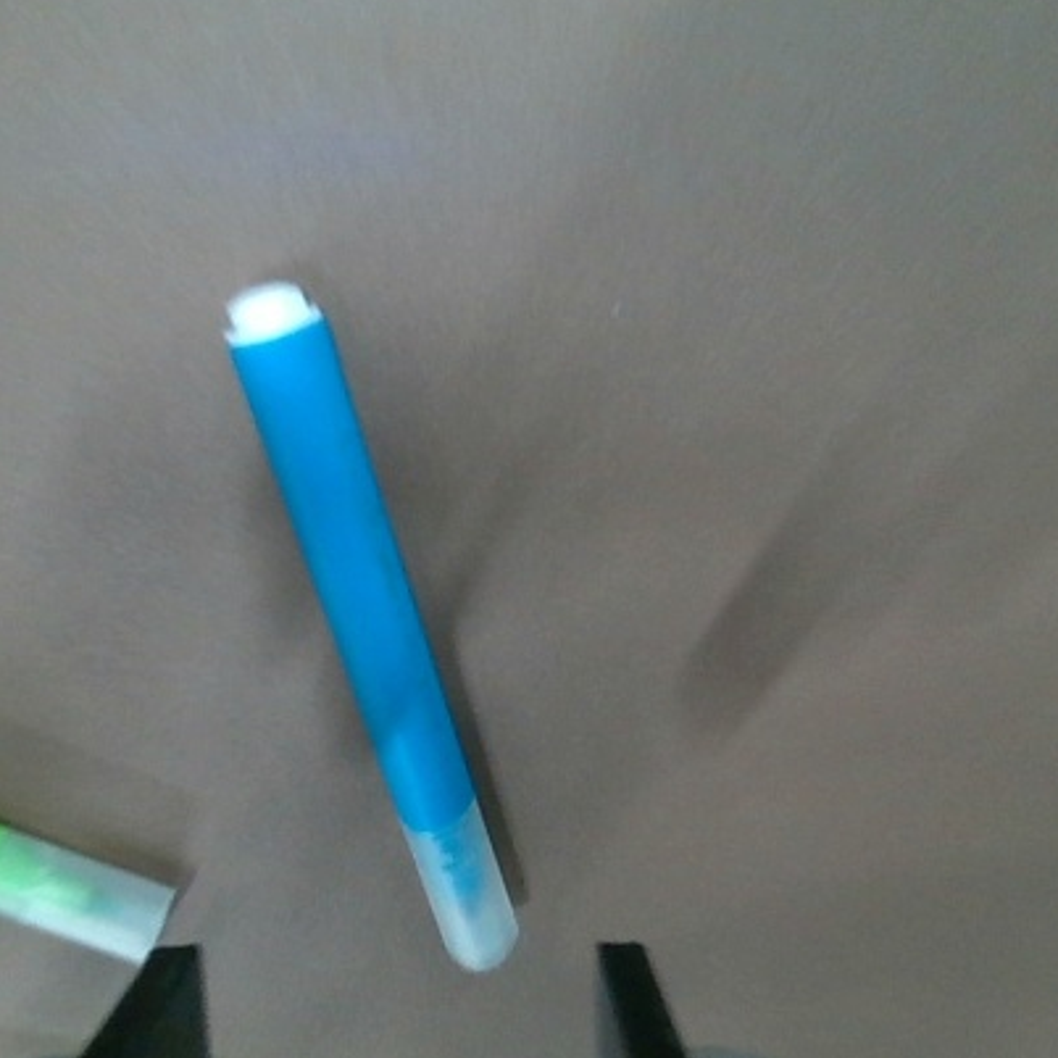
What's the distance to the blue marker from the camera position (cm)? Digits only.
14.6
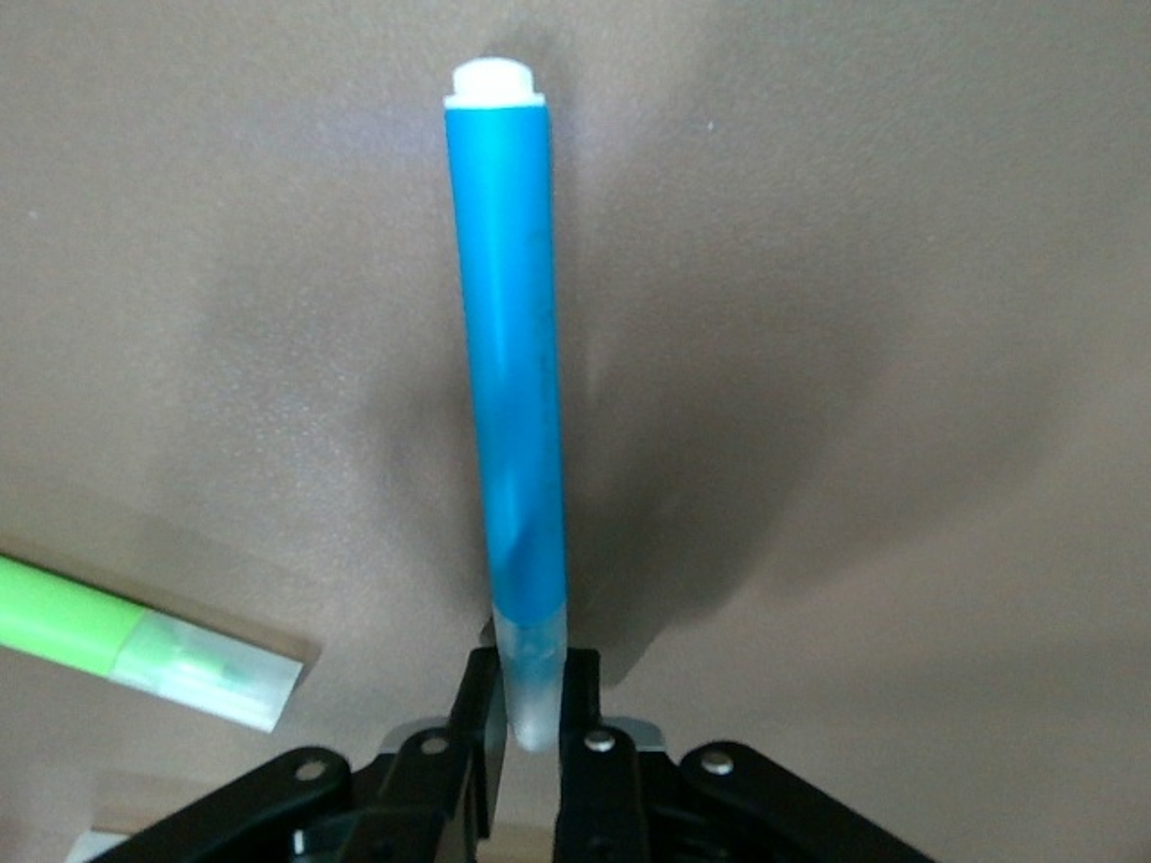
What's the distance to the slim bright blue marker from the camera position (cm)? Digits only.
8.5
